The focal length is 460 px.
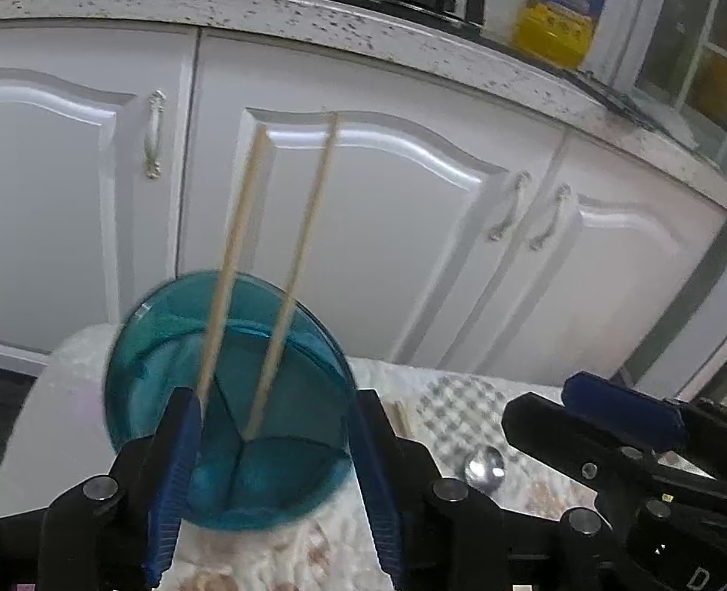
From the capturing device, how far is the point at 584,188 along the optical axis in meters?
0.584

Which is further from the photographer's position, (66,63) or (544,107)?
(544,107)

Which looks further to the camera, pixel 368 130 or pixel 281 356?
pixel 368 130

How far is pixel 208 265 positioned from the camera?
59.8cm

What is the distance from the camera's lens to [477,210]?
59.0 centimetres

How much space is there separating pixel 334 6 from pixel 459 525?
17.68 inches

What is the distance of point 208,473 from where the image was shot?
0.195 m

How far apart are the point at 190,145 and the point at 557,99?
1.399 ft

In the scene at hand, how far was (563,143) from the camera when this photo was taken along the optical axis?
534 mm

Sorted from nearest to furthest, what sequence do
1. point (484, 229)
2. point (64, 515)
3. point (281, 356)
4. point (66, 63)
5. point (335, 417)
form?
1. point (64, 515)
2. point (335, 417)
3. point (281, 356)
4. point (66, 63)
5. point (484, 229)

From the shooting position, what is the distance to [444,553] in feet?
0.239

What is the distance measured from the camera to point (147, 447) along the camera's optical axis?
0.089 metres

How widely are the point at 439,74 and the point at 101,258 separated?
0.493 metres

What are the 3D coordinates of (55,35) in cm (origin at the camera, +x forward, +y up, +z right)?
(35.3, 28.2, -31.0)

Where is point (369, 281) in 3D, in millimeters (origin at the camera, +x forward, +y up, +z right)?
(652, 19, 9)

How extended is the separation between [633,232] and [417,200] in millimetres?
377

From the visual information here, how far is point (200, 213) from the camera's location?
54.3cm

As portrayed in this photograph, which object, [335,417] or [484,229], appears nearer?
[335,417]

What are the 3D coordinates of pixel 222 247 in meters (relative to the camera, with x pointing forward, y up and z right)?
(0.580, 0.063, -0.181)

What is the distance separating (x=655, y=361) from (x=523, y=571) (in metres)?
0.979

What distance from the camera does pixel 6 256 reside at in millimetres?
536

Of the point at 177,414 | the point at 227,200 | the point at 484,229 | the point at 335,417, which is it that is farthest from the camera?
the point at 484,229

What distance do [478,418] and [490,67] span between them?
34.9cm
